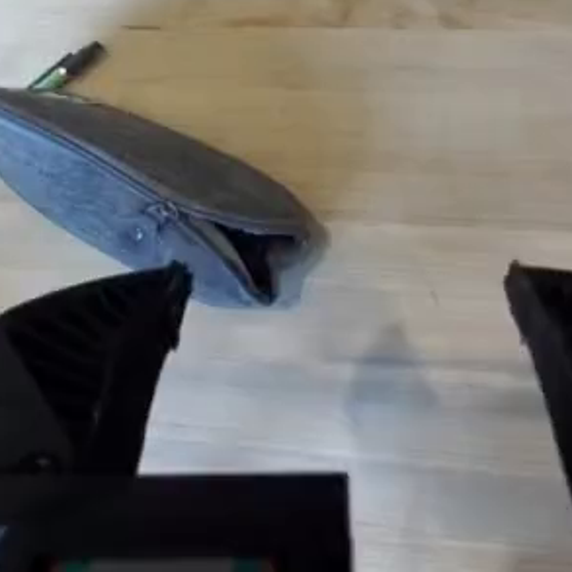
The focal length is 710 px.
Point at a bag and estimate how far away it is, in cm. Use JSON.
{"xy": [127, 192], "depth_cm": 40.4}
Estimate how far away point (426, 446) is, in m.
0.422
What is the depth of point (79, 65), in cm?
52.0
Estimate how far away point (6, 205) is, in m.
0.510
